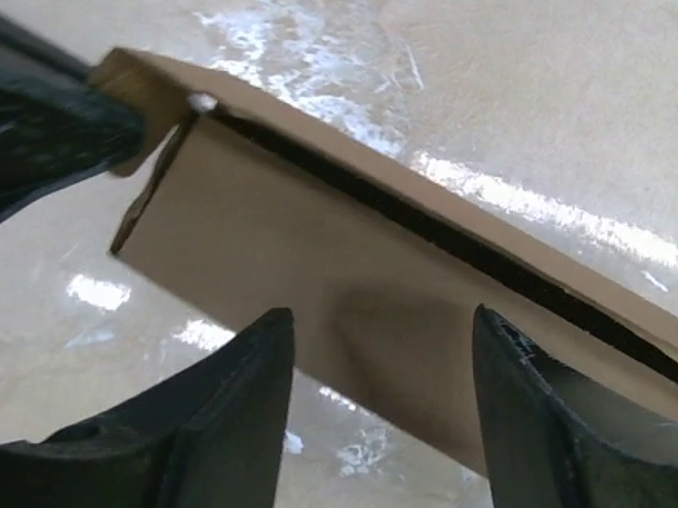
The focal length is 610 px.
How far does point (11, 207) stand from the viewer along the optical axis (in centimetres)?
13.5

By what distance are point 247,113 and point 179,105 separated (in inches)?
1.00

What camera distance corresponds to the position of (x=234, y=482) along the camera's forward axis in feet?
0.303

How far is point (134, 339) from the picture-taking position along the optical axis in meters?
0.275

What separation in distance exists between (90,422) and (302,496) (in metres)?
0.201

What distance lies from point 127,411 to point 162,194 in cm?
9.6

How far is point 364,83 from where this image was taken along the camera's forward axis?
0.258m

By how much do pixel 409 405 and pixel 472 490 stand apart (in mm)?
115

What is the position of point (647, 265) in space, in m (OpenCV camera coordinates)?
(0.129, 0.005, 0.243)

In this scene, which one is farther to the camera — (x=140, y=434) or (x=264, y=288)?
(x=264, y=288)

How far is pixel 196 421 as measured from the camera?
8.1cm

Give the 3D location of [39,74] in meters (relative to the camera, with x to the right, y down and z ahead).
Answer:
(-0.056, -0.034, 0.118)

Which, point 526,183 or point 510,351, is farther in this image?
point 526,183

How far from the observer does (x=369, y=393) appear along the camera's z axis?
0.165 meters

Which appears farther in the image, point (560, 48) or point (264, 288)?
point (560, 48)

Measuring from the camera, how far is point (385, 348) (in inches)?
6.48

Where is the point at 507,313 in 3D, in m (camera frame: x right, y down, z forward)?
(0.045, 0.016, 0.159)

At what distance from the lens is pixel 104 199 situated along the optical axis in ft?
0.904

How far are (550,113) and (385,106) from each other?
6.9 centimetres

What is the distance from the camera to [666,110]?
240mm

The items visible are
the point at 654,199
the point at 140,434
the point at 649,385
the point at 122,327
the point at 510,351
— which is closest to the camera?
the point at 140,434

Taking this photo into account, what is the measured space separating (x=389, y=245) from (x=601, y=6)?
161 mm

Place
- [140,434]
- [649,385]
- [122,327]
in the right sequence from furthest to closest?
[122,327] > [649,385] > [140,434]
